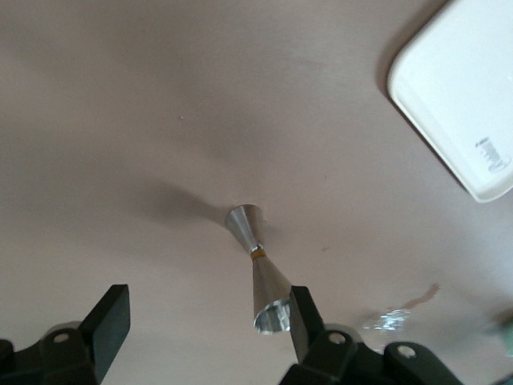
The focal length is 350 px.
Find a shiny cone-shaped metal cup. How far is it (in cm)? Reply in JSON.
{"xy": [272, 288], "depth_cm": 28.2}
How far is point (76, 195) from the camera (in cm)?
28.8
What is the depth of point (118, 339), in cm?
14.0
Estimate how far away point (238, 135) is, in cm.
29.9
